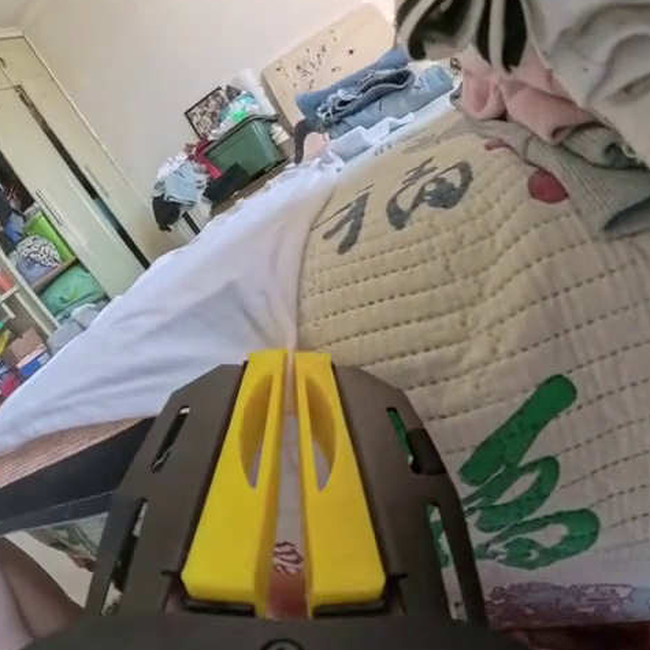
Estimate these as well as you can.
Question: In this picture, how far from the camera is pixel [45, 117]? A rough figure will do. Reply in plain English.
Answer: From the viewpoint of this photo, pixel [45, 117] is 9 ft away.

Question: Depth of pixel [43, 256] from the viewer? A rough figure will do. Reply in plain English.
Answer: Looking through the camera, pixel [43, 256] is about 8 ft away.

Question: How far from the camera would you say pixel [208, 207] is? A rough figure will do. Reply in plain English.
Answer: The depth at pixel [208, 207] is 9 ft.

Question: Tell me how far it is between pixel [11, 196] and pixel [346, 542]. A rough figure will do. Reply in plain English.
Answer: The actual distance between pixel [11, 196] and pixel [346, 542] is close to 12 ft.

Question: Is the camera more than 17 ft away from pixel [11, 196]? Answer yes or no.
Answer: No

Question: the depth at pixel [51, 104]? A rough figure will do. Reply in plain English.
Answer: In this image, the depth of pixel [51, 104] is roughly 9 ft.

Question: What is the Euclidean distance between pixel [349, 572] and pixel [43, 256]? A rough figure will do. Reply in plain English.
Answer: Going straight from pixel [349, 572] to pixel [43, 256] covers 11 ft.

